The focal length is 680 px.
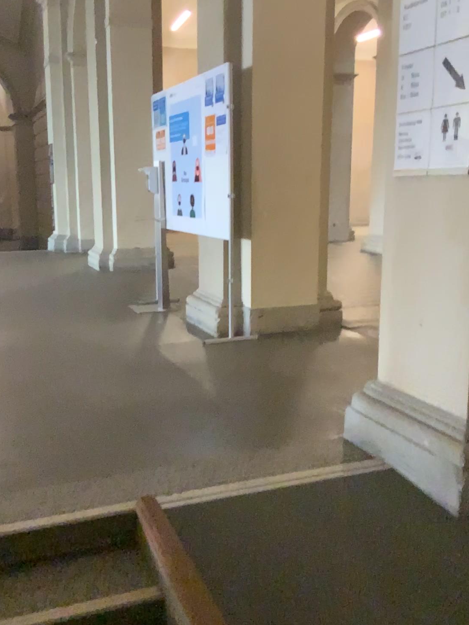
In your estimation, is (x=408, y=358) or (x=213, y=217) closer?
(x=408, y=358)

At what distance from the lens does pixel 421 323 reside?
8.62ft

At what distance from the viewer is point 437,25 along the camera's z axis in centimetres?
243

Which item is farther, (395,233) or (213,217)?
(213,217)

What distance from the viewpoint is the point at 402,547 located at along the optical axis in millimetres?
2248

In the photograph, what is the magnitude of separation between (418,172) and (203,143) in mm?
2417

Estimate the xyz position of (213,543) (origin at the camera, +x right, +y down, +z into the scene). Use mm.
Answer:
(-69, 748, 2212)

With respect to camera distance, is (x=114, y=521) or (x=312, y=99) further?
(x=312, y=99)

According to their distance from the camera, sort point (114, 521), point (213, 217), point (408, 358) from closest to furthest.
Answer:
point (114, 521), point (408, 358), point (213, 217)

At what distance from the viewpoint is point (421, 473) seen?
8.37ft

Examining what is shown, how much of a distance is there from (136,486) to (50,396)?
4.17 feet

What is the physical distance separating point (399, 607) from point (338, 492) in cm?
64

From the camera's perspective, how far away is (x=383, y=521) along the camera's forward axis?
2.39 meters

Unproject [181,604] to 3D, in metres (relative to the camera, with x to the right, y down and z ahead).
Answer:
(-0.14, 0.79, 1.85)

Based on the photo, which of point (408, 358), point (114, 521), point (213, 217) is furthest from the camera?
point (213, 217)

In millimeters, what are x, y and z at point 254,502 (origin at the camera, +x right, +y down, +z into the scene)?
(73, 686, 2473)

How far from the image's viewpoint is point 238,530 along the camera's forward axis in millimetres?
2291

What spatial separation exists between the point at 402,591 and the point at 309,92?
3777 mm

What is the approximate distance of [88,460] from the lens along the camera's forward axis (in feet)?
9.24

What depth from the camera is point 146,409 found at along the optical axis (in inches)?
136

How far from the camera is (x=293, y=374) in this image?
4125 millimetres

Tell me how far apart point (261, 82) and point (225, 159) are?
0.60 meters

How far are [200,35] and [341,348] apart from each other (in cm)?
248
